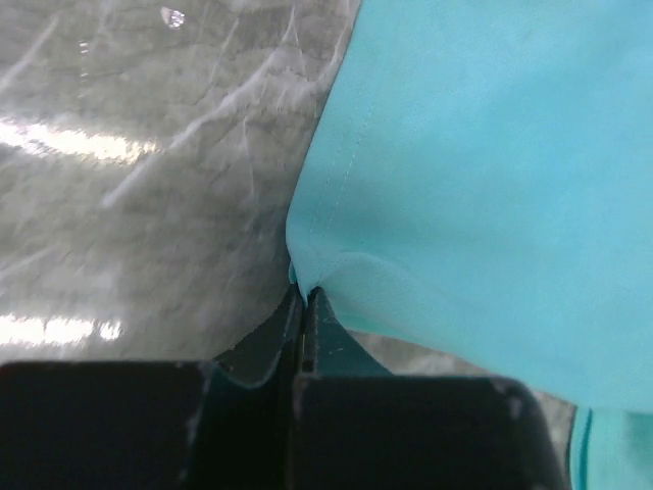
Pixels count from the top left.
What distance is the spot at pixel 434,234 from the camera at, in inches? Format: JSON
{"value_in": 6.9}
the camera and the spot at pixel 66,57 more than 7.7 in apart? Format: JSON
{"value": false}
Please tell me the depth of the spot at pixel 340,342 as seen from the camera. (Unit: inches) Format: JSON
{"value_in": 3.6}
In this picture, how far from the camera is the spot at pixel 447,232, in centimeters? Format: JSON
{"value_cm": 17.8}
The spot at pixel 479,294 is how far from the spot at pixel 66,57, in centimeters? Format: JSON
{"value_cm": 18.4}
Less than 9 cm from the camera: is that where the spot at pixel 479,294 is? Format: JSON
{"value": false}
